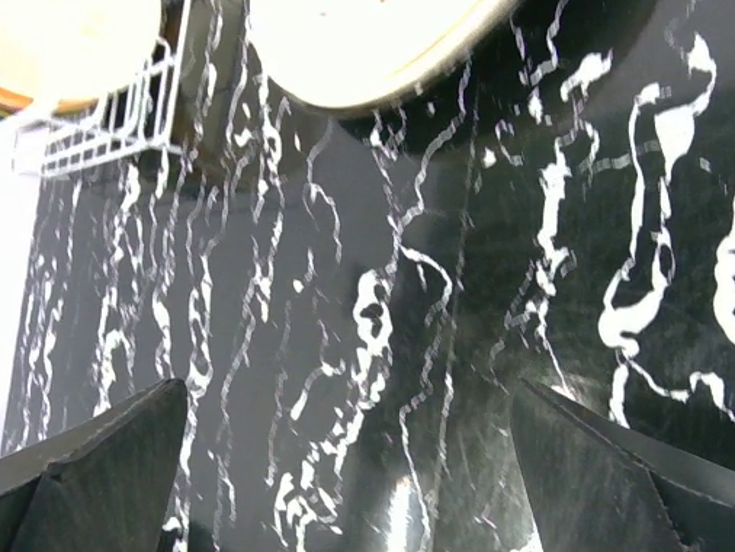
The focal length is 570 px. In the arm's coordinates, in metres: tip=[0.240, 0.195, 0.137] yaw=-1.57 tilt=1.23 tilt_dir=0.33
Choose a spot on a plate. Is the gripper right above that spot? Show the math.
Plate: at (349, 37)
Where the gripper would land: (546, 414)
Error right in the picture ≈ -0.059 m
Error up in the picture ≈ 0.184 m
Picture right, in the arm's axes = (cos(yaw), sin(yaw)) = (cos(-1.57), sin(-1.57)) = (0.001, -1.000)
Picture up, in the arm's axes = (-sin(yaw), cos(yaw)) = (1.000, 0.001)
Move = error right · picture right + error up · picture up = -0.059 · (0.001, -1.000) + 0.184 · (1.000, 0.001) = (0.184, 0.059) m
Goal = tip + move = (0.240, 0.195) + (0.184, 0.059) = (0.424, 0.254) m
Distance to move = √(0.184² + 0.059²) = 0.193 m
Lined up (within 0.02 m)? 0.193 ≥ 0.02, so no
